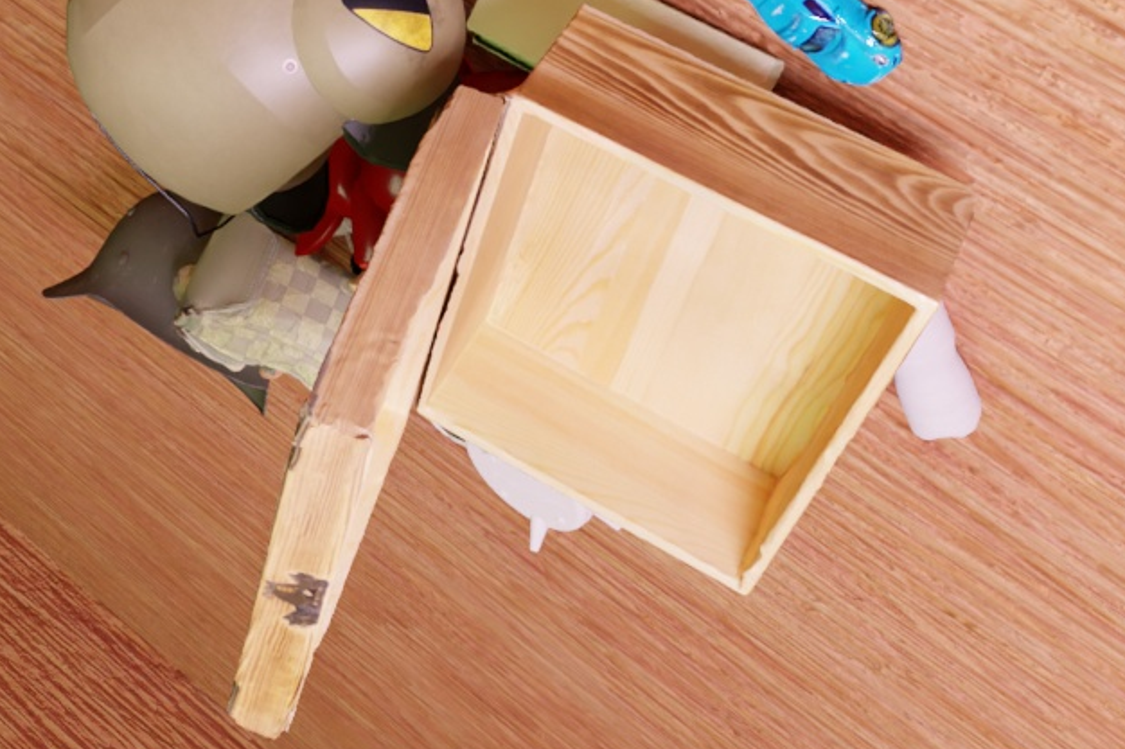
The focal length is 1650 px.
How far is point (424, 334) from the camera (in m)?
1.362
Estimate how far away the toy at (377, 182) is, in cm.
111.5
